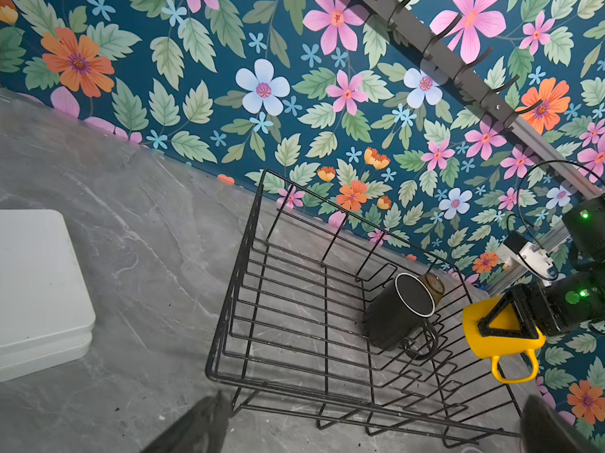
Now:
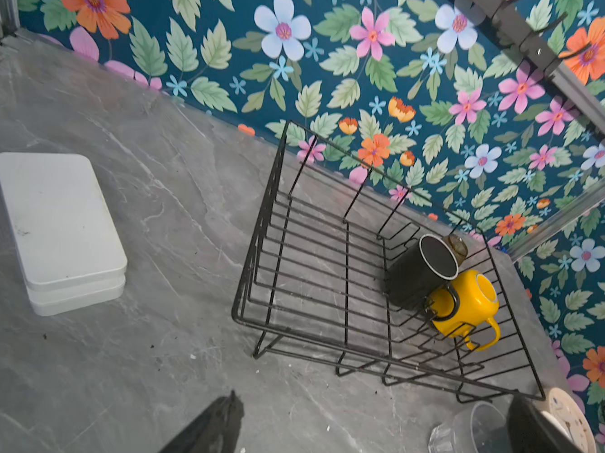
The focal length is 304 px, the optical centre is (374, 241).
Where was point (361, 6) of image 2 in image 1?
[336, 68]
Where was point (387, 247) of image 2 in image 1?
[366, 288]
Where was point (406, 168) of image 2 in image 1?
[384, 211]
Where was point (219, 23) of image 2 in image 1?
[202, 83]
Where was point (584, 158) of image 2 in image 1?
[548, 198]
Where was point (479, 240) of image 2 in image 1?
[456, 278]
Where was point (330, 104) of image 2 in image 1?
[309, 154]
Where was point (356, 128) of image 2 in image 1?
[334, 176]
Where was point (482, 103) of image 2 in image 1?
[451, 151]
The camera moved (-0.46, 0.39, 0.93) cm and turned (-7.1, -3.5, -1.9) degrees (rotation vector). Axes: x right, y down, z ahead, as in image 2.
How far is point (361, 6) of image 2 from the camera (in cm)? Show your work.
Same point in image 1: (336, 68)
Lens distortion: small, but non-square pixels can throw off triangulation
Depth by eye ≈ 49.2 cm
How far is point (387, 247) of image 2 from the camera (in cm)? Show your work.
Same point in image 1: (366, 288)
Lens distortion: small
With the camera's turn undone = (366, 288) rotated by (7.1, 3.5, 1.9) degrees = (384, 250)
Disparity in x = 384 − 387 = -3 px, too small to triangulate
Depth by eye ≈ 61.0 cm
